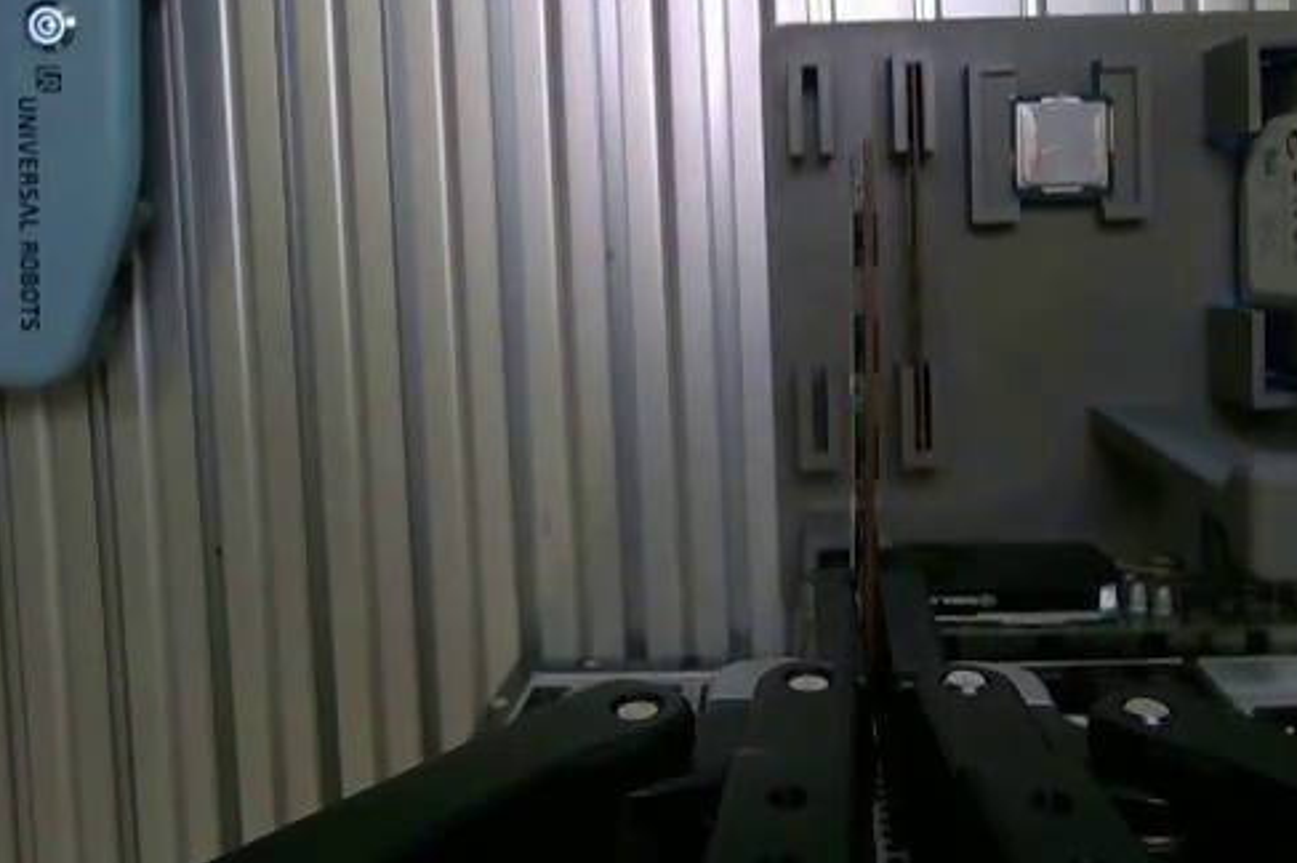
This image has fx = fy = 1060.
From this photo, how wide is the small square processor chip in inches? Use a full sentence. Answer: The width across the small square processor chip works out to 1.3 inches.
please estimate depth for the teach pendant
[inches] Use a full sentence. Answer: From the lens, the teach pendant is about 13.8 inches away.
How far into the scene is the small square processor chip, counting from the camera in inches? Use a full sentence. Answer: From the viewpoint of this photo, the small square processor chip is 14.6 inches away.
